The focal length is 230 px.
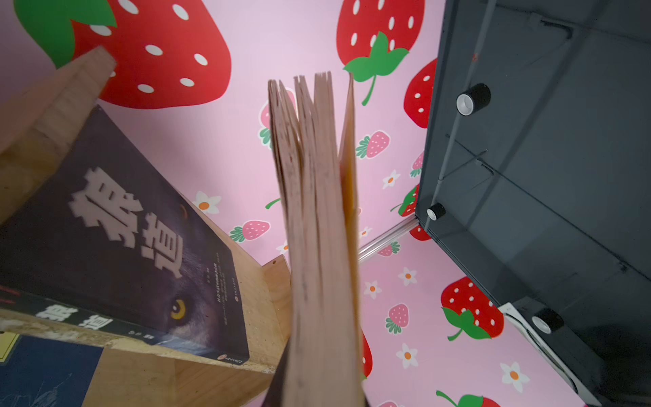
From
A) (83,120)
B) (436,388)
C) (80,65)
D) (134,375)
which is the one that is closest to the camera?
(83,120)

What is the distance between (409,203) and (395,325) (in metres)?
0.390

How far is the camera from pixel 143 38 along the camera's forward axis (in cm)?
25.3

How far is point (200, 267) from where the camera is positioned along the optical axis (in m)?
0.235

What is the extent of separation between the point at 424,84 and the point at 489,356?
702mm

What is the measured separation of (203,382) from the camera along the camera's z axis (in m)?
0.399

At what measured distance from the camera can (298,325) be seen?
0.202 feet

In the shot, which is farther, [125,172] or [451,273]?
[451,273]

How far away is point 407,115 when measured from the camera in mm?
521

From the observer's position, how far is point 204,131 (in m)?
0.347

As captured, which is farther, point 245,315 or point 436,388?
point 436,388

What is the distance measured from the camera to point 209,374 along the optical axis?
0.403 metres

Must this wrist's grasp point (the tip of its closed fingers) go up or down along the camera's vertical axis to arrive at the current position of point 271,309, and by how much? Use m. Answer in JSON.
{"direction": "down", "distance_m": 0.112}

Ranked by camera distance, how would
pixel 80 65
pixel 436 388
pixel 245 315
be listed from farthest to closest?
1. pixel 436 388
2. pixel 245 315
3. pixel 80 65

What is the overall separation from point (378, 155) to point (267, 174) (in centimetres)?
28.5

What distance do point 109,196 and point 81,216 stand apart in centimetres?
2.9

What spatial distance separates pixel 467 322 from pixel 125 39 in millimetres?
939

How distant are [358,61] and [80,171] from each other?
15.35 inches

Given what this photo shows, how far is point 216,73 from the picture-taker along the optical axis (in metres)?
0.305

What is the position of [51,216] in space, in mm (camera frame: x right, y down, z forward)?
(-140, 1, 119)

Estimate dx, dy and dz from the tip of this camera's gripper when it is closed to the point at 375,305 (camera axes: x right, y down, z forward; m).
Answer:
(0.207, 0.247, 0.699)

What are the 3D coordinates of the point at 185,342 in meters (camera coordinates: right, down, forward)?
(-0.098, 0.090, 0.171)

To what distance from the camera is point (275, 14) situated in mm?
291

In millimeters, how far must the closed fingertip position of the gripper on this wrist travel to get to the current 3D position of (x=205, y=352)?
147

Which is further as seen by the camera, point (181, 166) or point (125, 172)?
point (181, 166)

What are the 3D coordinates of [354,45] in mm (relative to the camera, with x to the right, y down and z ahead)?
(61, -252, 363)

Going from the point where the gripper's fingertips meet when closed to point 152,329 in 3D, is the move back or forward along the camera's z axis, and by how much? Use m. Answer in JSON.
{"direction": "forward", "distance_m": 0.053}
